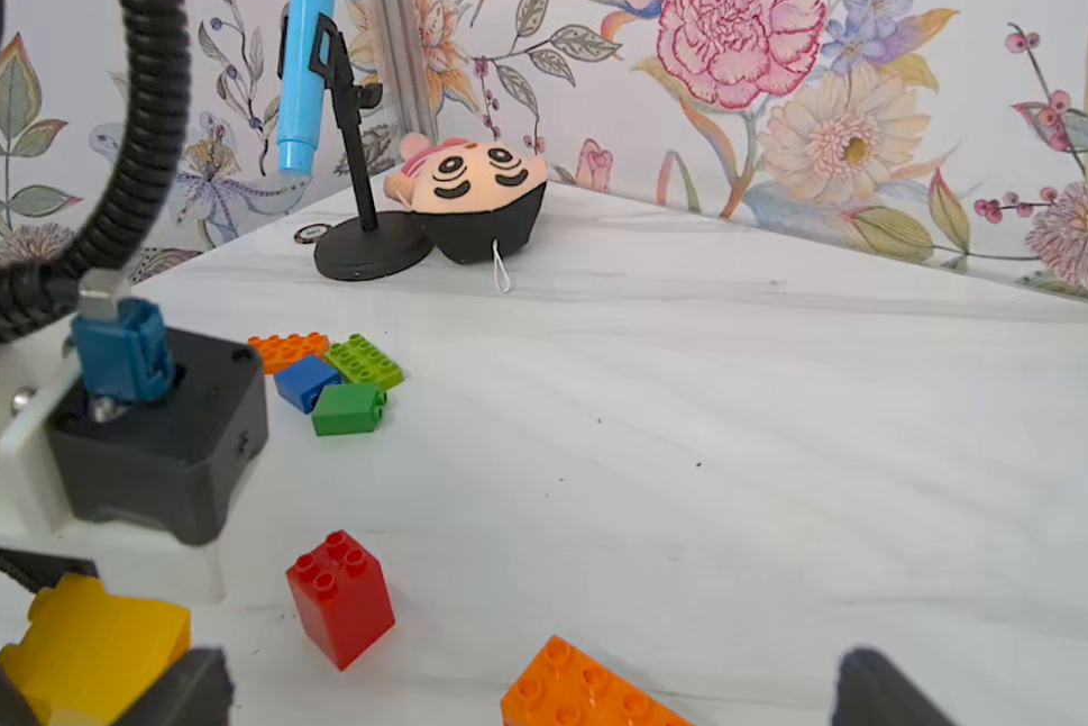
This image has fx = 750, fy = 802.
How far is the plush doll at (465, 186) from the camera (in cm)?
59.9
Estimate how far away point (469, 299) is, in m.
0.616
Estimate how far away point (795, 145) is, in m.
0.650
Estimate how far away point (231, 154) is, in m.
0.823
